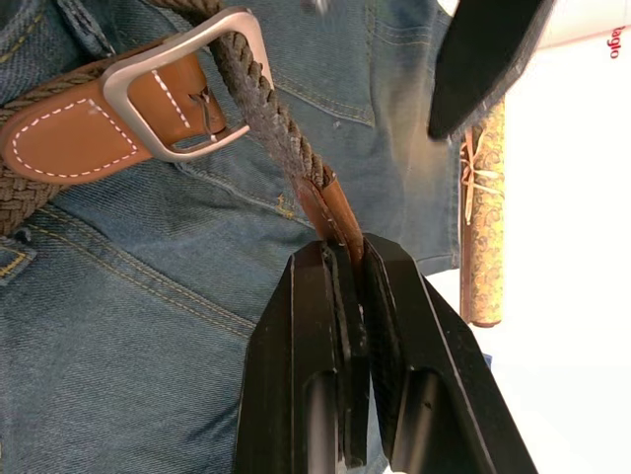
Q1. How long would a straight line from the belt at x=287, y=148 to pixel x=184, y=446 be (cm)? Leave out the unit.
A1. 17.8

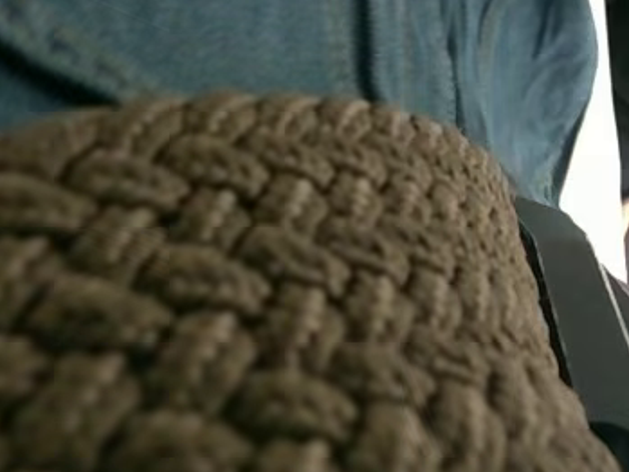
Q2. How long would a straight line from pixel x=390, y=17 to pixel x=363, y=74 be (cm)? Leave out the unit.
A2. 2.8

